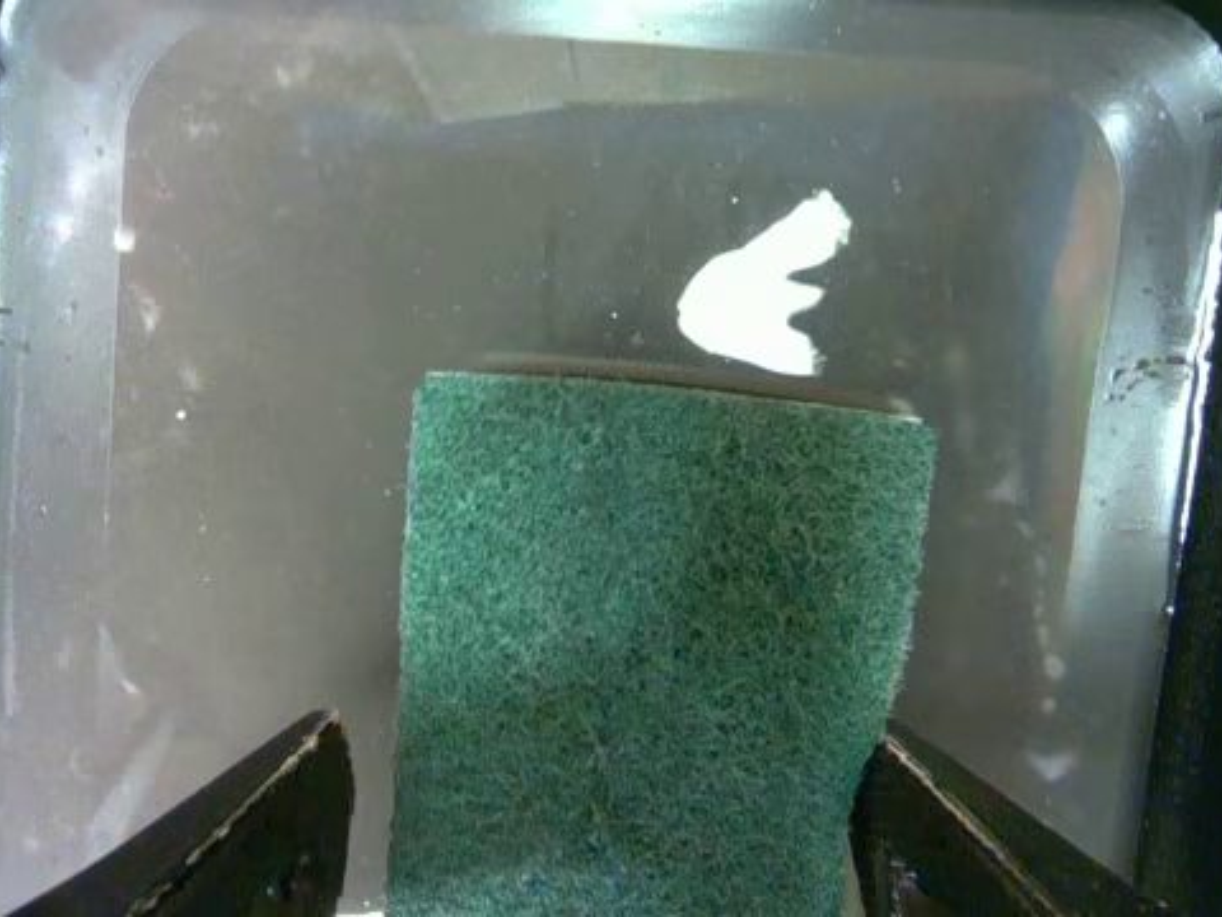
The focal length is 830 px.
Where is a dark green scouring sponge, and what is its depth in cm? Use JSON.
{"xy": [663, 533], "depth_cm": 8.6}
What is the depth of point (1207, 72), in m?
0.10
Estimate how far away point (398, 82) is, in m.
0.12
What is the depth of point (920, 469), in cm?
8.7
